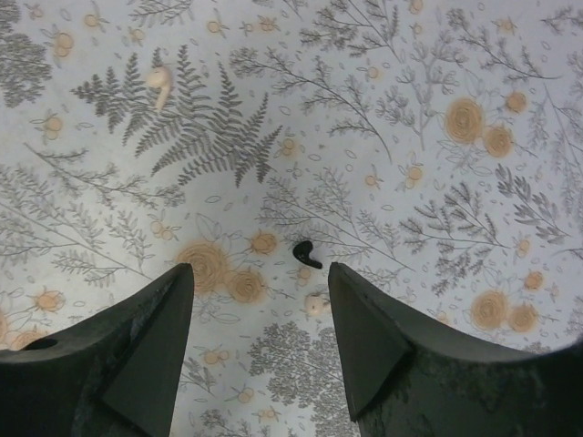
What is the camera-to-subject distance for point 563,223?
0.404 meters

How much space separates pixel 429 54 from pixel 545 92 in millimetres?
124

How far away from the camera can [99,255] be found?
29.4 centimetres

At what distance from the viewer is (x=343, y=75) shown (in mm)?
329

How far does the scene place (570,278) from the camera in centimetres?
41.3

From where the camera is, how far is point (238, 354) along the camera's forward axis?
33.2 cm

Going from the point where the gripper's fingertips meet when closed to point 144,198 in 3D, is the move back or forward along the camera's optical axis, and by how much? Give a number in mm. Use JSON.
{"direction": "forward", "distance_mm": 149}

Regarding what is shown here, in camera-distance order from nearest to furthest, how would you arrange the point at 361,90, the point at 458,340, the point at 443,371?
1. the point at 443,371
2. the point at 458,340
3. the point at 361,90

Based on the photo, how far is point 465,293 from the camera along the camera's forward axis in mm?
383

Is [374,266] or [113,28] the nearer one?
[113,28]

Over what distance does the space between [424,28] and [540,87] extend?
0.129m

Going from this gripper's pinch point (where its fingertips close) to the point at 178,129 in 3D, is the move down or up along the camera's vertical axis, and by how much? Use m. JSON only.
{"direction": "up", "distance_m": 0.089}

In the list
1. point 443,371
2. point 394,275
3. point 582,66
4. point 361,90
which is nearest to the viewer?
point 443,371

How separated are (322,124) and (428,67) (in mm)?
107

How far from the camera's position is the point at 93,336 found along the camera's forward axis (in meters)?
0.075

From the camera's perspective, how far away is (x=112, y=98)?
0.933 ft

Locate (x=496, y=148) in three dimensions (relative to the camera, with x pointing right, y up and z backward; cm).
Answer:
(18.7, 6.4, -37.5)

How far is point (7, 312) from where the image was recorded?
0.921 ft

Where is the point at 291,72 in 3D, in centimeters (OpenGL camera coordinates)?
(-0.1, 11.7, -31.7)

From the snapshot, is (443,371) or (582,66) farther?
(582,66)

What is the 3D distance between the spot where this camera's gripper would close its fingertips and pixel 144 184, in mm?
186

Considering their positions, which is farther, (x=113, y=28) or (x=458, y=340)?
(x=113, y=28)

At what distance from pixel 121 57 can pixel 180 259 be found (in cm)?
15.9

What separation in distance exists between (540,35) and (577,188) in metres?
0.150

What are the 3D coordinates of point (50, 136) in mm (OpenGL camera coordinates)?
(-177, 61, -276)

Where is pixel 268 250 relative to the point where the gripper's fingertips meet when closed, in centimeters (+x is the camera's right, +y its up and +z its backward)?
(-0.8, -0.7, -18.0)

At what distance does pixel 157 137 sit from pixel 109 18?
0.091 metres
